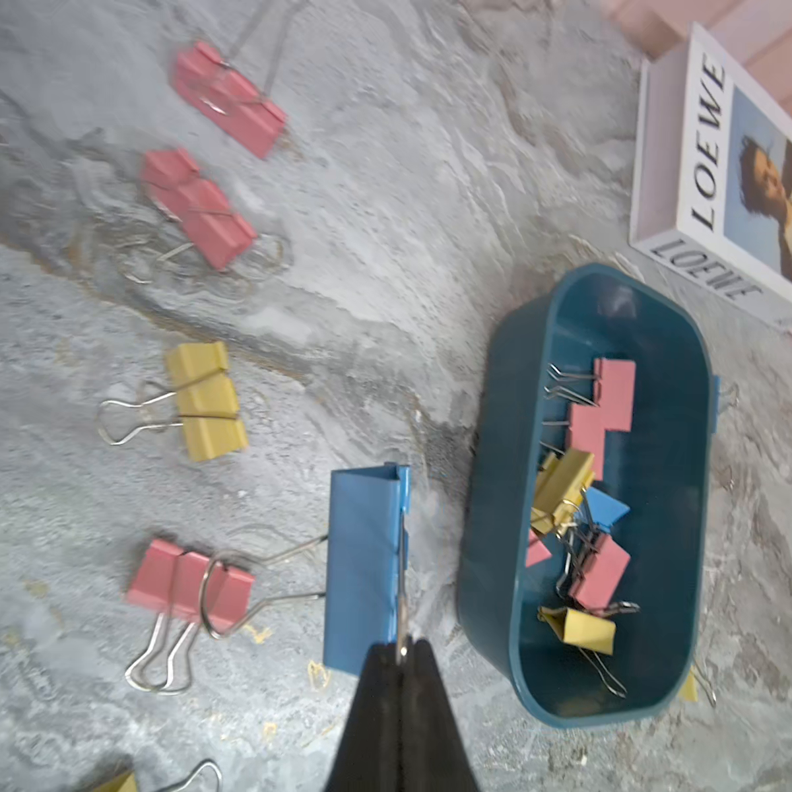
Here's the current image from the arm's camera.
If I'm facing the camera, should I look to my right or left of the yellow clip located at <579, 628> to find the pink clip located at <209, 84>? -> right
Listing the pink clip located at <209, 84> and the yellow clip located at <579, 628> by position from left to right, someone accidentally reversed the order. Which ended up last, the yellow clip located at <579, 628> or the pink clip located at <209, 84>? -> the pink clip
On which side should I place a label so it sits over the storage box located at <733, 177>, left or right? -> right
